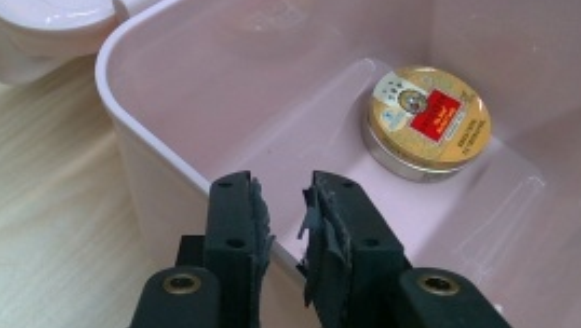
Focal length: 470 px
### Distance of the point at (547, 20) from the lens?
25.1 cm or so.

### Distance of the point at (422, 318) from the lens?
6.5 cm or so.

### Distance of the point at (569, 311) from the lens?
25.5 cm or so.

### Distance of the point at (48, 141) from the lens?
25.4 cm or so.

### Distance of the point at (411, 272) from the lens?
7.6 cm or so.

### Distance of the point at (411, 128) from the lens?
27.1 cm or so.

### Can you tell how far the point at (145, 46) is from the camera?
Maybe 14.8 cm.

